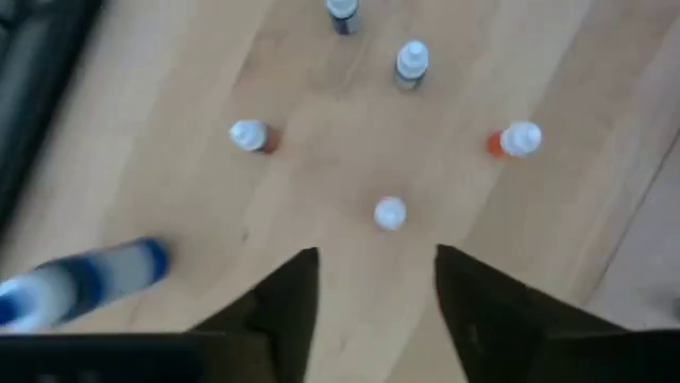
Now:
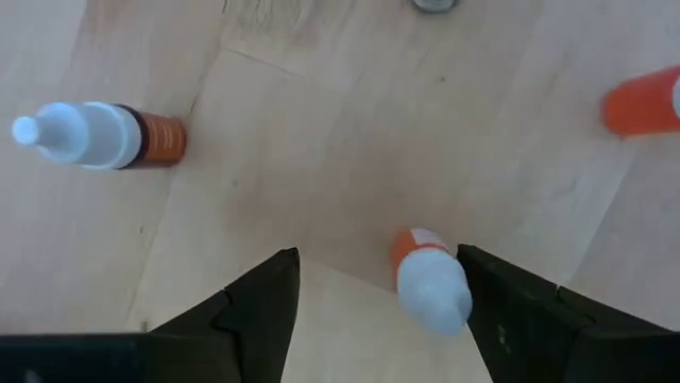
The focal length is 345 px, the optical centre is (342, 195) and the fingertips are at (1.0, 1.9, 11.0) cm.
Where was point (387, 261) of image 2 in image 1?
[371, 209]
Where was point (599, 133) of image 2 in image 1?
[483, 156]
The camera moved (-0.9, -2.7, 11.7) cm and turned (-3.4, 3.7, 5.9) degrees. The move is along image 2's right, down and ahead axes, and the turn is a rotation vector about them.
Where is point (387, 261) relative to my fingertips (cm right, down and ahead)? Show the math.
In image 1: (371, 209)
Lens distortion: small
Without the rotation = (371, 209) rotated by (3.4, -3.7, -5.9) degrees = (349, 187)
Disparity in y = 187 - 261 = -74 px
Pixels from centre = 187 - 195 = -8 px
Depth = (focal length * move down - pixels from centre * move ahead) / disparity = (345 * (-2.7) - (-8) * 11.7) / (-74) = (-931.5 - (-93.6)) / (-74) = -837.9 / (-74) = 11.3 cm
Right of the camera = (x - centre x) * depth / focal length = (387 - 342) * 11.3 / 345 = 1.5 cm
Down from the camera = (y - centre y) * depth / focal length = (261 - 195) * 11.3 / 345 = 2.2 cm
Offset = (right, down, depth) - fingertips = (1.5, 2.2, 11.3) - (1.0, 1.9, 11.0) = (0.5, 0.3, 0.3) cm
Between the fingers? yes
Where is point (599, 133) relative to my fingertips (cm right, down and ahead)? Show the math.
In image 1: (483, 156)
Lens distortion: small
Without the rotation = (483, 156) rotated by (3.4, -3.7, -5.9) degrees = (453, 123)
Disparity in x = 453 - 599 = -146 px
Pixels from centre = 453 - 342 = 111 px
Depth = (focal length * move right - pixels from centre * move ahead) / disparity = (345 * (-0.9) - 111 * 11.7) / (-146) = (-310.5 - 1298.7) / (-146) = -1609.2 / (-146) = 11.0 cm
Right of the camera = (x - centre x) * depth / focal length = (599 - 342) * 11.0 / 345 = 8.2 cm
Down from the camera = (y - centre y) * depth / focal length = (133 - 195) * 11.0 / 345 = -2.0 cm
Offset = (right, down, depth) - fingertips = (8.2, -2.0, 11.0) - (1.0, 1.9, 11.0) = (7.2, -3.9, 0.0) cm
Between the fingers? no
